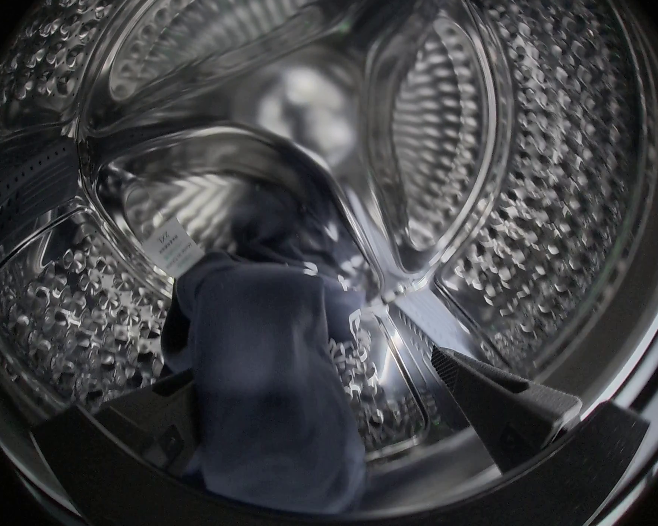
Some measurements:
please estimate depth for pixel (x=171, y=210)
approximately 16.1 cm
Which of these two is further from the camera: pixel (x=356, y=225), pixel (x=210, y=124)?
pixel (x=356, y=225)
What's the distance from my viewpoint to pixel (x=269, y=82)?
approximately 10.9 cm
